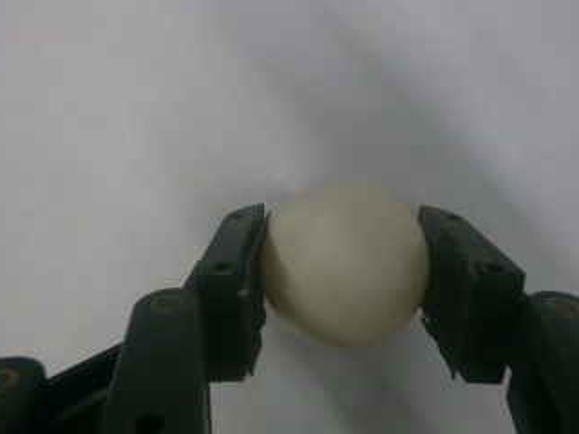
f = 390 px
Teleop here, how wide is the cream ball so I can set the jaws, in meters?
=> 0.033 m
